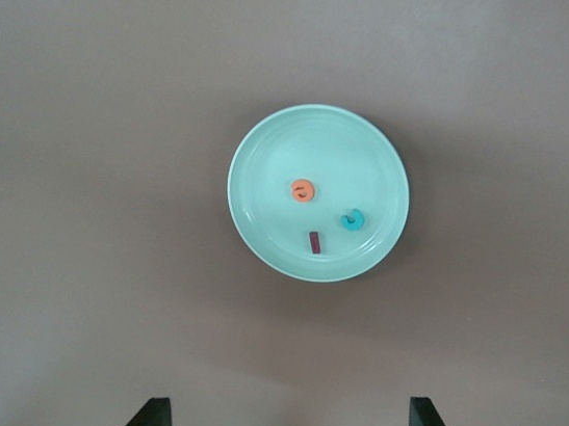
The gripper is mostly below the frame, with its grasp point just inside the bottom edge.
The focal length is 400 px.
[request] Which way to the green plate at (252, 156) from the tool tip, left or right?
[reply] For alignment with the green plate at (252, 156), the direction of travel is left.
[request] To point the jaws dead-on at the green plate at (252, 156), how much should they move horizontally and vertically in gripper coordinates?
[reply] Aligning the claw with the green plate at (252, 156) in the gripper's frame takes 61 millimetres to the left and 144 millimetres up.
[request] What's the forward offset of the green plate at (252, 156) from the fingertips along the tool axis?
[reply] Counting only the direction the gripper points, the green plate at (252, 156) is ahead of the jaw tips by 290 millimetres.
